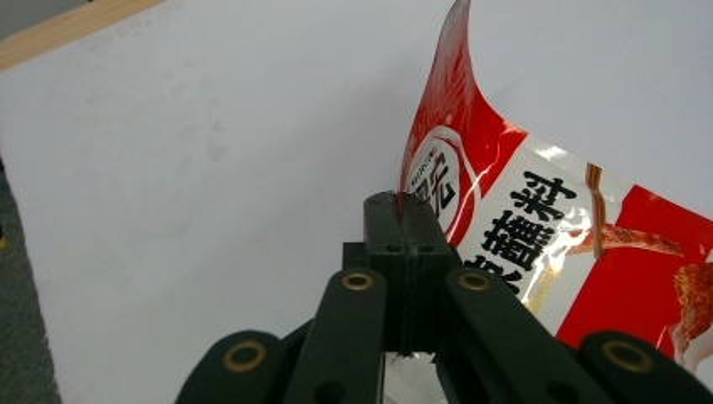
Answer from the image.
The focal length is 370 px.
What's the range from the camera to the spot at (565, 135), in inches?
8.7

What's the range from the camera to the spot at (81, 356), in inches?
7.2

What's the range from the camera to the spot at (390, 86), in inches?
9.8

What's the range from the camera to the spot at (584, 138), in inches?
8.6

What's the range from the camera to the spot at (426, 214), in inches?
4.4

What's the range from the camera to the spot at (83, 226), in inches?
8.6

